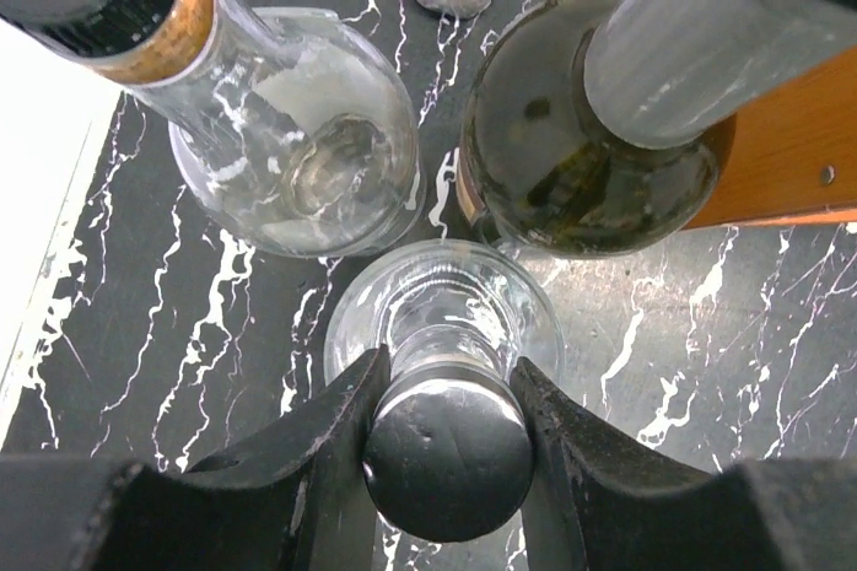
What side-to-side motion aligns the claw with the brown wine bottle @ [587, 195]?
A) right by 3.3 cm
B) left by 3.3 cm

A

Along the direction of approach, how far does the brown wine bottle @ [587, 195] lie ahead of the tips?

1.6 cm

